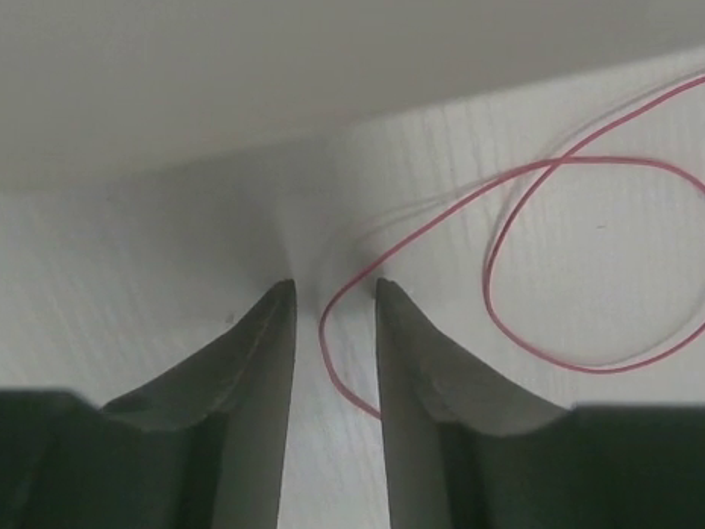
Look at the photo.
* **the spot at 225,71 range from camera:** 0.128 m
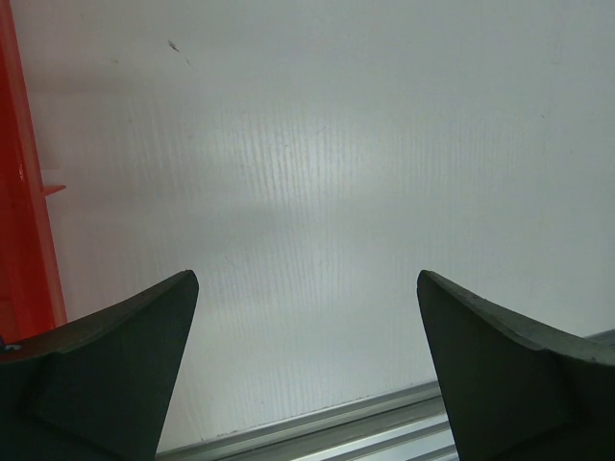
* **the spot at 400,426 range from camera:** 0.340 m
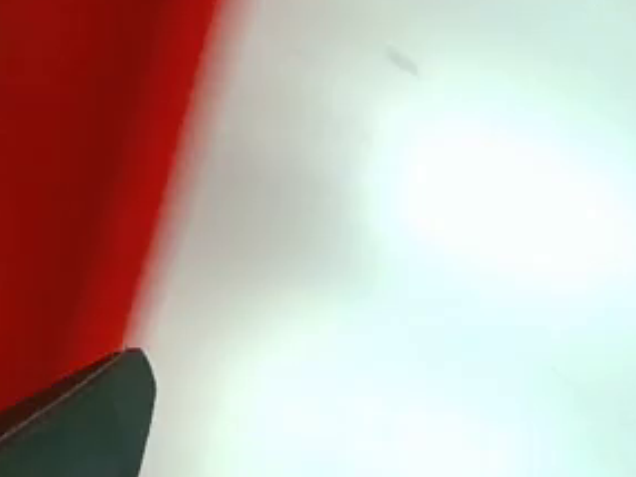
* **the spot at 148,466 range from camera:** 0.331 m
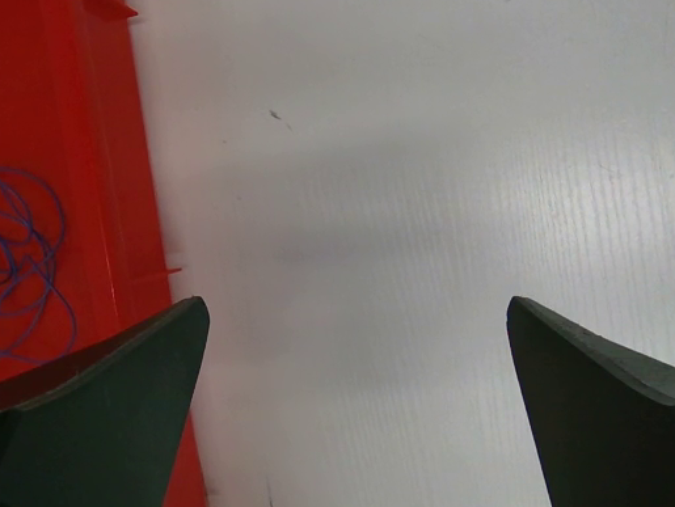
* **the spot at 417,125 range from camera:** 0.271 m
